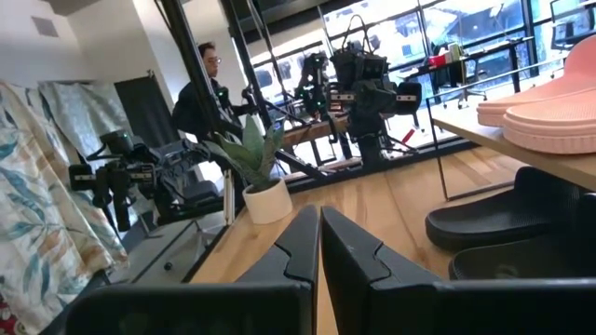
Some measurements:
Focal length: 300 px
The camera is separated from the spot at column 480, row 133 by 0.3 metres.
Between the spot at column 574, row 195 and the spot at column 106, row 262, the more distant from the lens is the spot at column 106, row 262.
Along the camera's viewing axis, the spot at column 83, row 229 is 2.2 metres out.
